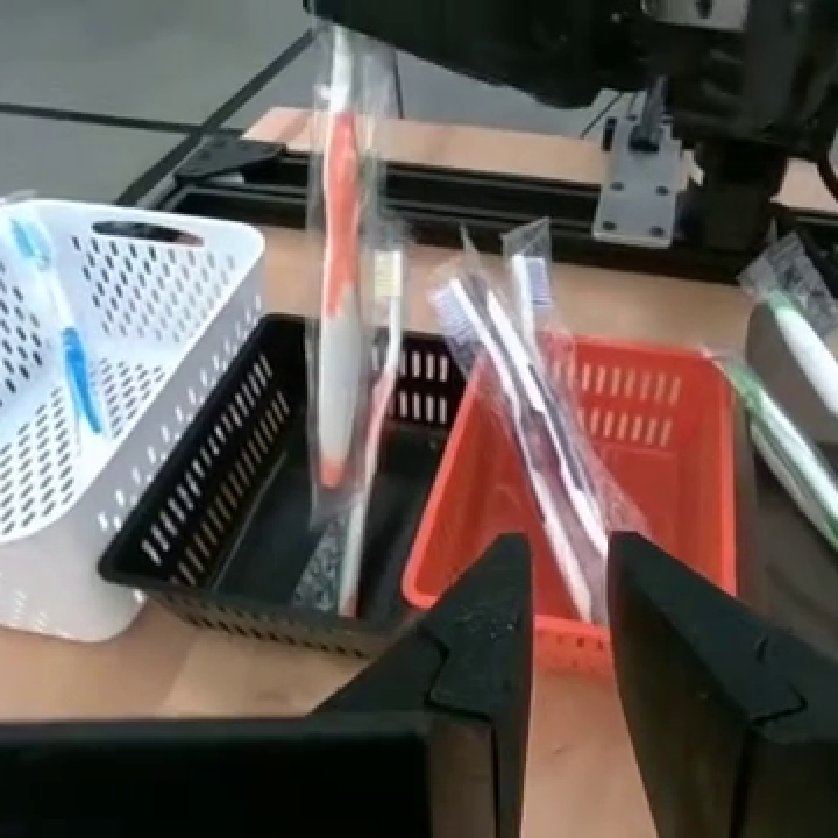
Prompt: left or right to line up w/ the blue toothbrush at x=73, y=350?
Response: left

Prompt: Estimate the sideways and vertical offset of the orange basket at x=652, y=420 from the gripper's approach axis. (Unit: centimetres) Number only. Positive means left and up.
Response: -6.4, -6.4

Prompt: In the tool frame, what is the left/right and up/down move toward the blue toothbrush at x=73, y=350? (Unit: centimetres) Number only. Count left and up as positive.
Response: 20.6, -3.0

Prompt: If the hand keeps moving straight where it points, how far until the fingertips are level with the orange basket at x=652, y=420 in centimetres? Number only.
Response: 24.2

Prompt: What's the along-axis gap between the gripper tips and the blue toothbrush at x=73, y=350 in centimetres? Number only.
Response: 24.0

